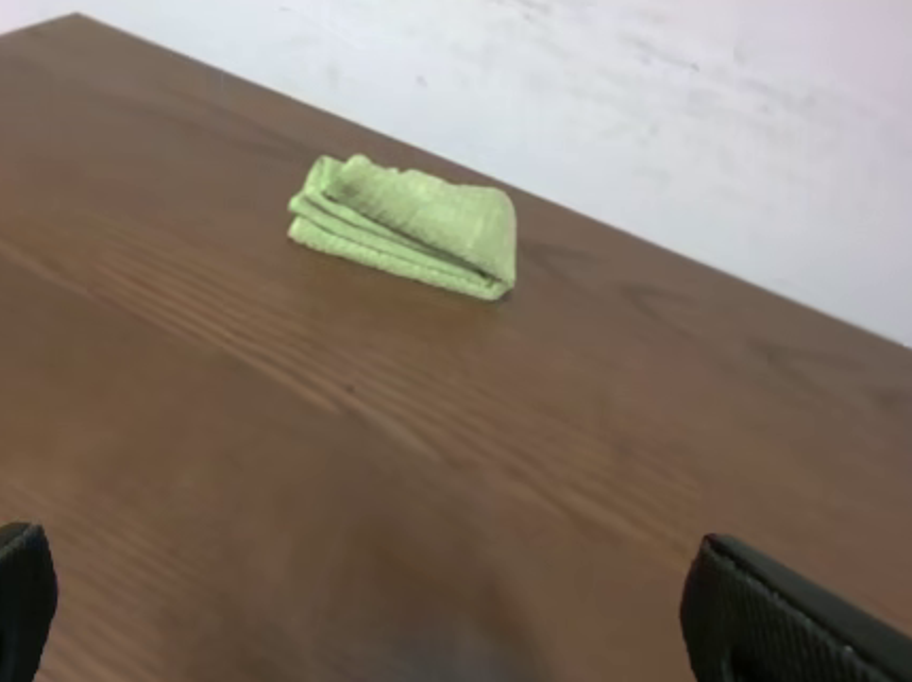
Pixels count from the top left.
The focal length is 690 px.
Measured left/right from the fingertips, the duller green cloth seen at <417, 226> sits 1.5 in to the right.
In the pointing direction, the distance still to close between the jaws and the duller green cloth seen at <417, 226> is 15.7 in.
